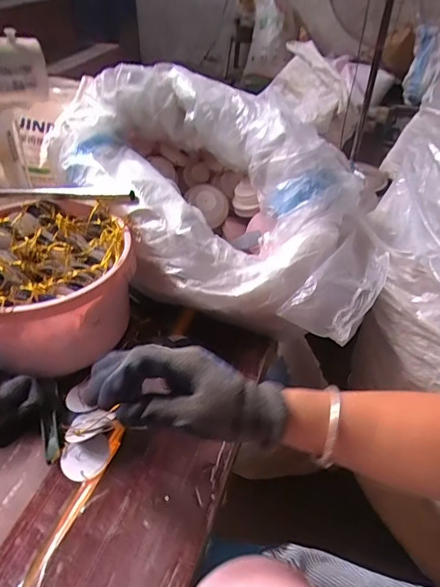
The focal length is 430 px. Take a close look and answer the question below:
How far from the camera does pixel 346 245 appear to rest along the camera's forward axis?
1.957ft

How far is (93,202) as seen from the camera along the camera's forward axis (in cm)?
57.8

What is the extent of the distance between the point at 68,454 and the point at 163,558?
0.477ft

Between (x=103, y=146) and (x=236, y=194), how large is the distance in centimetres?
23.1

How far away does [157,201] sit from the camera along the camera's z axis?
0.560m

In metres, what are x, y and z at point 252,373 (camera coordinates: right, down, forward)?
(0.042, 0.103, 0.549)

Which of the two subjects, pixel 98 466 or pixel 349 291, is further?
pixel 349 291

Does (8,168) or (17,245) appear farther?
(8,168)

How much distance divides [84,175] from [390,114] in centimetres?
210.0

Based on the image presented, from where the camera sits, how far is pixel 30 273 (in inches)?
19.45

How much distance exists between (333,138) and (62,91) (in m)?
1.352

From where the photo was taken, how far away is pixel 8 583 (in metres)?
0.369

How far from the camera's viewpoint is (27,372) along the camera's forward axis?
49.5cm

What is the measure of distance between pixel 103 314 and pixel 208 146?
1.155 feet

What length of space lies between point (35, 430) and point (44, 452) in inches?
1.07

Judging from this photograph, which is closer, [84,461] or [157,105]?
[84,461]

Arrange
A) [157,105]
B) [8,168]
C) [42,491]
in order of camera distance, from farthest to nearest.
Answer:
1. [8,168]
2. [157,105]
3. [42,491]

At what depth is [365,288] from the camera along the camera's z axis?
545 mm

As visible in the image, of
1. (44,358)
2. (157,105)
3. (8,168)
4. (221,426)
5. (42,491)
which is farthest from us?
(8,168)

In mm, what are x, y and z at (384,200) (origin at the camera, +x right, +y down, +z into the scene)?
(278, -157, 724)

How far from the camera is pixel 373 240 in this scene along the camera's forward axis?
602mm

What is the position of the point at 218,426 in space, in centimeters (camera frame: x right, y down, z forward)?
(-0.1, 10.8, 34.9)

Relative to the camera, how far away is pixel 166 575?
0.379 metres
